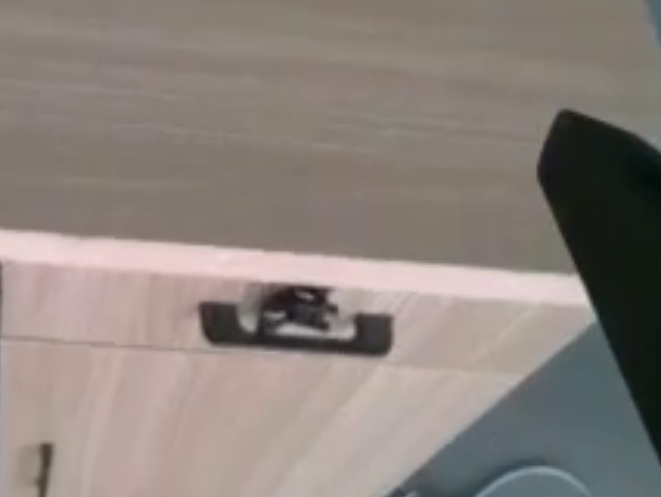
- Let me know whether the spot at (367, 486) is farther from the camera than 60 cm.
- Yep.
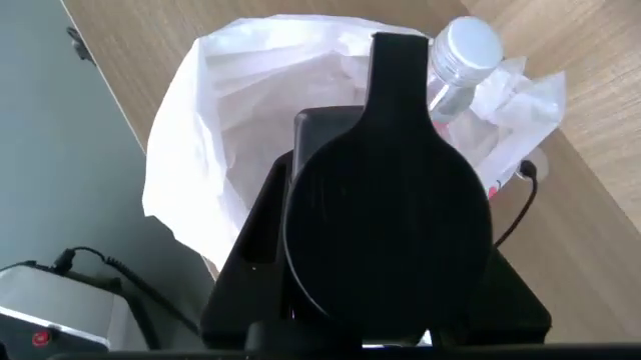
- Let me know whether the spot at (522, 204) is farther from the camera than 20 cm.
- Yep.
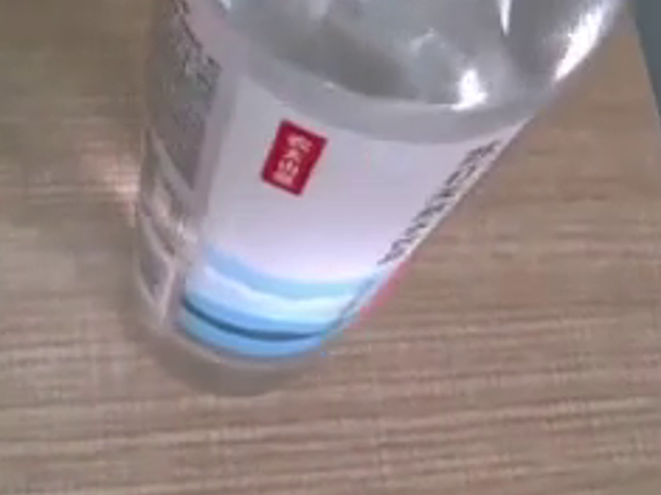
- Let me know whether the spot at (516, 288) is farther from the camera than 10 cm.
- Yep.
